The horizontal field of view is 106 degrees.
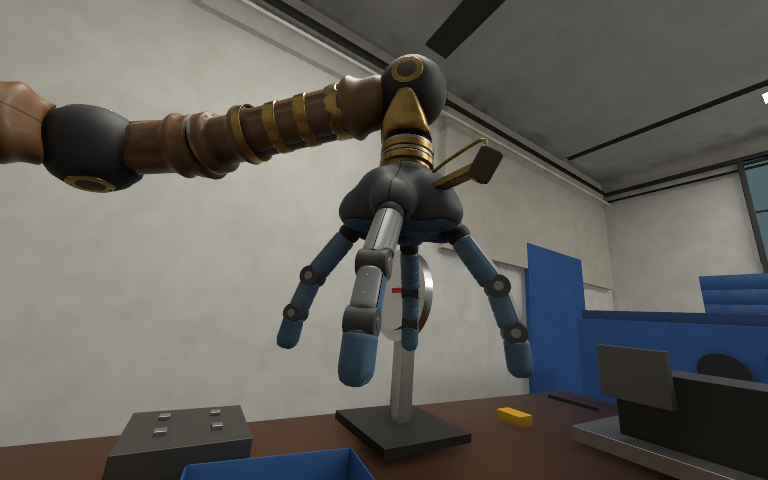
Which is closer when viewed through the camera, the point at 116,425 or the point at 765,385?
the point at 765,385

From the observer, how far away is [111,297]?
197.3 cm

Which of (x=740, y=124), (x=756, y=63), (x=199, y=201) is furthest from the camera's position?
(x=740, y=124)

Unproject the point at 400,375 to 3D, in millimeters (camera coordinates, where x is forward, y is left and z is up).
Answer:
(1079, -61, -501)

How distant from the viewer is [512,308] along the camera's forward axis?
254mm

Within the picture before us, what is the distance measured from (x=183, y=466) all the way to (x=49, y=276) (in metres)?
2.13

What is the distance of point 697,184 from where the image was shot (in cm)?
517.1

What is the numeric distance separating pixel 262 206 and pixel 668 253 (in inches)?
269.92

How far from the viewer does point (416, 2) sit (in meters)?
3.12

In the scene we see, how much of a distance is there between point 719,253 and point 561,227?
2.46 metres

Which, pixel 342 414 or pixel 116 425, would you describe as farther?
pixel 116 425

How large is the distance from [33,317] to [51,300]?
0.12 meters

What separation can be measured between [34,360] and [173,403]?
2.648 feet

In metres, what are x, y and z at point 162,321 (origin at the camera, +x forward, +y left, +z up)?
(2.093, 1.591, -0.585)

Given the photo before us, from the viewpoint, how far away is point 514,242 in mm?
4298

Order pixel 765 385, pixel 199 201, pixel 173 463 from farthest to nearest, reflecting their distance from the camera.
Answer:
pixel 199 201
pixel 765 385
pixel 173 463

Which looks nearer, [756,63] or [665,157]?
[756,63]

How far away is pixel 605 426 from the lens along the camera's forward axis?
1.15 m

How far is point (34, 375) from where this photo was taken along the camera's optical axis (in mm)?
1736

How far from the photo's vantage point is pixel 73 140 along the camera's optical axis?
334mm

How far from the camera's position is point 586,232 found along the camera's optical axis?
556.2cm

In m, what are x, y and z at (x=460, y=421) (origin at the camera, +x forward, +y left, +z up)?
(1.279, -0.336, -0.796)

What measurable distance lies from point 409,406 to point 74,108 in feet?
3.79
